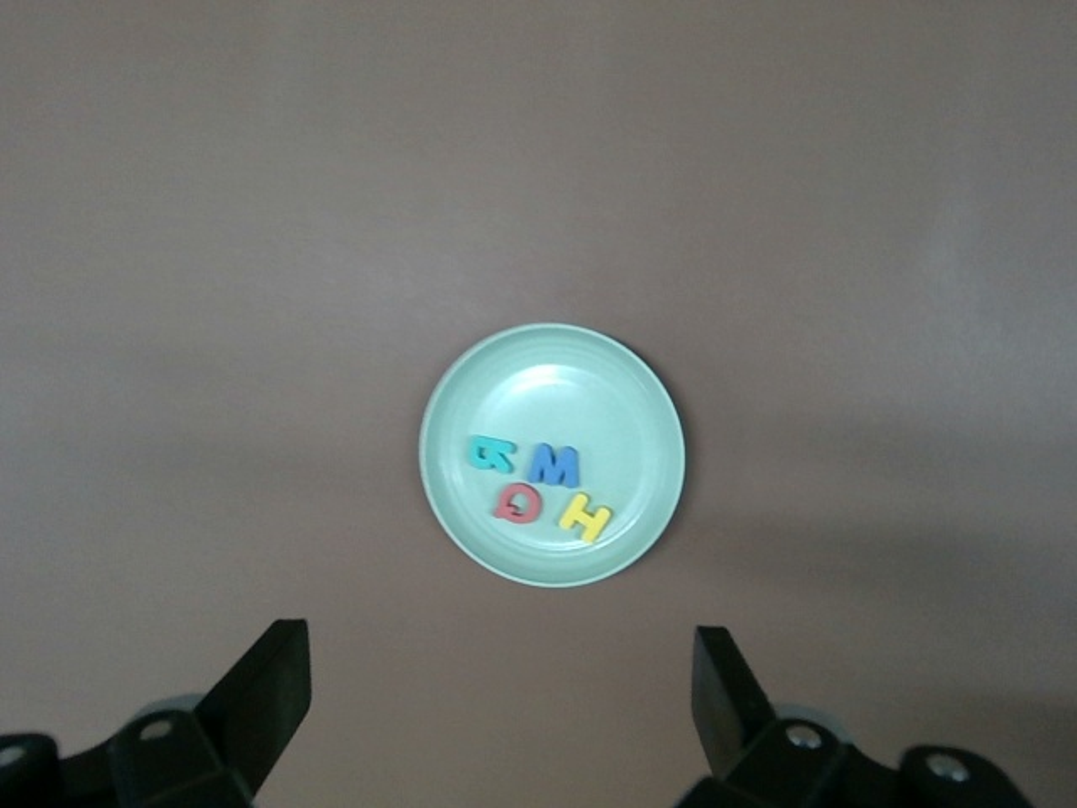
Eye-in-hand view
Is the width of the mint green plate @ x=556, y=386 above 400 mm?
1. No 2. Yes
1
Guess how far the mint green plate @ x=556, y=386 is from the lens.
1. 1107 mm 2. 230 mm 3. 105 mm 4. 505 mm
4
